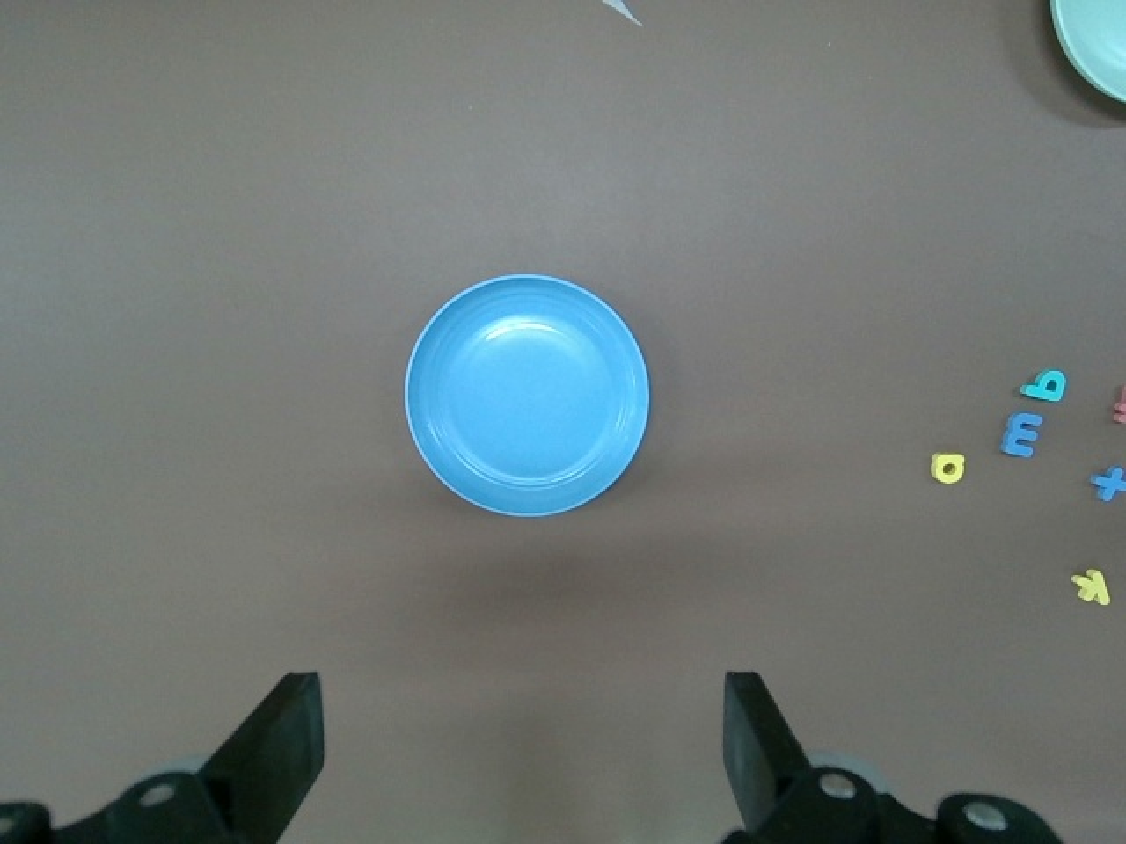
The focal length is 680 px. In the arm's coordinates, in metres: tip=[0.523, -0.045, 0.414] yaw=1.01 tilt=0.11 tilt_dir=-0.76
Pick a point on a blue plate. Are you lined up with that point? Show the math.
Blue plate: at (525, 373)
Where the gripper would land: (566, 408)
Offset right in the image: about -0.034 m
Offset up in the image: about 0.029 m
Image right, in the arm's axes = (cos(yaw), sin(yaw)) = (cos(1.01), sin(1.01)) = (0.532, 0.847)
Image up, in the arm's axes = (-sin(yaw), cos(yaw)) = (-0.847, 0.532)
Move = offset right * image right + offset up * image up = -0.034 * (0.532, 0.847) + 0.029 * (-0.847, 0.532) = (-0.043, -0.013) m
Target = tip + move = (0.523, -0.045) + (-0.043, -0.013) = (0.480, -0.058) m
Distance to move = sqrt((-0.043)^2 + (-0.013)^2) = 0.045 m
Lined up (within 0.02 m)? 0.045 >= 0.02, so no
